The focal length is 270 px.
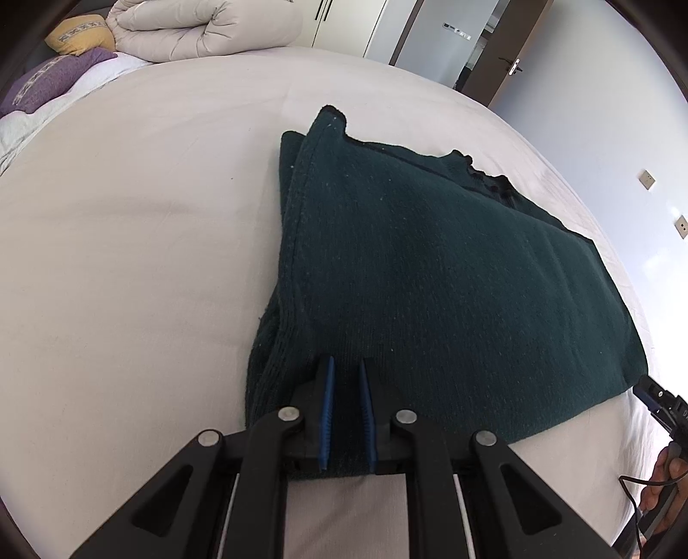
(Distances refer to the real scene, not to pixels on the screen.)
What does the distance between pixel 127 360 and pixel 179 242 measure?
0.066 meters

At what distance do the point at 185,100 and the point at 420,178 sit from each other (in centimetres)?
31.2

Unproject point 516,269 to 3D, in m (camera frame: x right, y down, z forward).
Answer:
(0.126, -0.020, 0.164)

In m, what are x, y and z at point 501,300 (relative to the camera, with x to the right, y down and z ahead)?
(0.097, 0.003, 0.143)

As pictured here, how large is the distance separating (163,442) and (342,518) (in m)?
0.076

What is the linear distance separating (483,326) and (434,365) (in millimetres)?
41

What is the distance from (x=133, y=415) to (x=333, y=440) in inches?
3.30

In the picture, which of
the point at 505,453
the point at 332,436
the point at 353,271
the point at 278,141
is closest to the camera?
the point at 505,453

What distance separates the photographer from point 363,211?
0.146 meters

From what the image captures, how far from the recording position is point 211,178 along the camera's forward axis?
146mm

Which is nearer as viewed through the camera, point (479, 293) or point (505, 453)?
point (505, 453)

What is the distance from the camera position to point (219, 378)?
92 millimetres

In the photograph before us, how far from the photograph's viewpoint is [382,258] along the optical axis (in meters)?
0.134

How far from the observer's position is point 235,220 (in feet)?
0.434

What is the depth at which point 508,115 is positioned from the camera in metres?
1.305

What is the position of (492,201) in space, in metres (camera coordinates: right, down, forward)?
(0.138, -0.088, 0.207)

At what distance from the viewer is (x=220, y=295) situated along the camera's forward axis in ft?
0.359

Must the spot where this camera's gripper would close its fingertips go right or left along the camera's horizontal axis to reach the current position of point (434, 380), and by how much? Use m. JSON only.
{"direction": "right", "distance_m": 0.041}

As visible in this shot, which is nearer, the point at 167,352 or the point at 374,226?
the point at 167,352

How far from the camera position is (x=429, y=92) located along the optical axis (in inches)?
22.25

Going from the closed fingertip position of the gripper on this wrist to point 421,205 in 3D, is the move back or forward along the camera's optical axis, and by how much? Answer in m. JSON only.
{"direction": "forward", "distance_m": 0.033}

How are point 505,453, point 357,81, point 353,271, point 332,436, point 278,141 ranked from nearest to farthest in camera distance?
1. point 505,453
2. point 332,436
3. point 353,271
4. point 278,141
5. point 357,81

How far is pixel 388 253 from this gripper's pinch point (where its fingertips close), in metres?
0.062

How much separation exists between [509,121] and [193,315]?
2156 millimetres

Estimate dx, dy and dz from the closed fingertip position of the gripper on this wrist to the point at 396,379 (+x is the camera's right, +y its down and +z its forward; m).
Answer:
(0.022, 0.001, -0.023)

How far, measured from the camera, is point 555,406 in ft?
0.388

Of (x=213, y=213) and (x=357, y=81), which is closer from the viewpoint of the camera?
(x=213, y=213)
